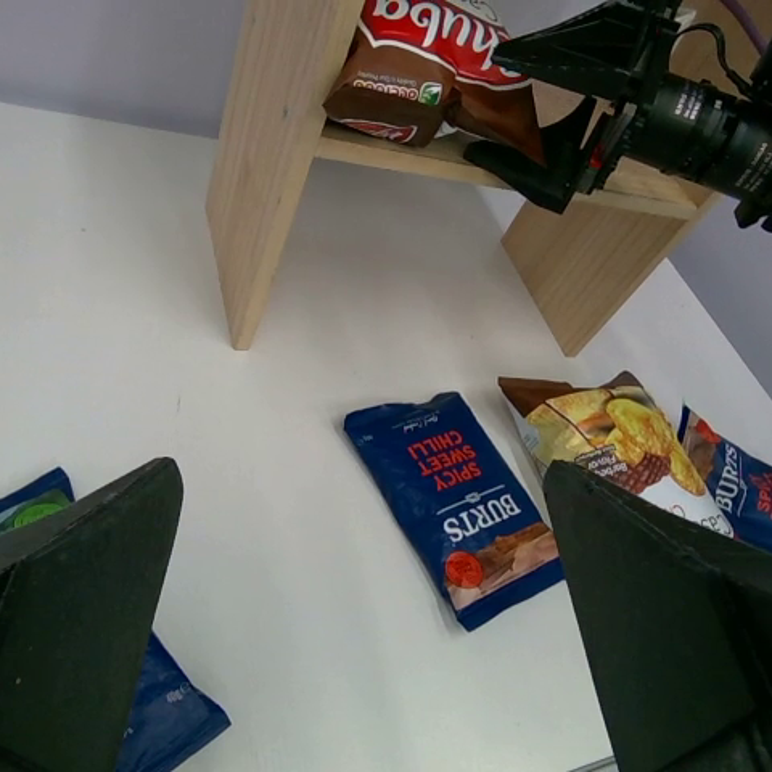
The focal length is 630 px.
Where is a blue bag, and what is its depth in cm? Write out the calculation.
Position in the image: (481, 539)
Edges: (401, 404), (519, 601)
Size in the image = √((519 - 401)² + (601 - 404)²) = 230 px
Real size ≈ 19.1 cm
Depth = focal length · real size / size in the image = 630 · 19.1 / 230 = 52.3 cm
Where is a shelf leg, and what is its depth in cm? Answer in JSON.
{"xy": [293, 44], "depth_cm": 40.6}
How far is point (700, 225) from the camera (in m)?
1.006
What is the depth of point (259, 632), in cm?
41.3
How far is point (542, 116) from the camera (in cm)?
45.7
